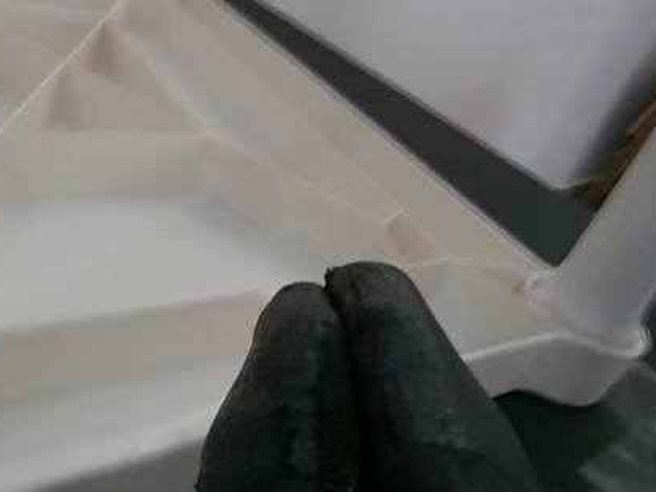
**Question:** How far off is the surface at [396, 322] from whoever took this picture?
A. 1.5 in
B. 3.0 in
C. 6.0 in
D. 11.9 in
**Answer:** B. 3.0 in

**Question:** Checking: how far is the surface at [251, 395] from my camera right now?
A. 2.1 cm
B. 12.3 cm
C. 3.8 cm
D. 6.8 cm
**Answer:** D. 6.8 cm

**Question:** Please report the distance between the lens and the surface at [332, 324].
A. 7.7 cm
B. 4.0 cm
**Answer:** A. 7.7 cm

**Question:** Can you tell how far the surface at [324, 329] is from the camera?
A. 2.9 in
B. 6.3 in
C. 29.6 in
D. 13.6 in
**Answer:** A. 2.9 in

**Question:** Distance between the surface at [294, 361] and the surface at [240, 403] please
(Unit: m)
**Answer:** 0.007 m

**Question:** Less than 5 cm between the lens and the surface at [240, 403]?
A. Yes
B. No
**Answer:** B. No

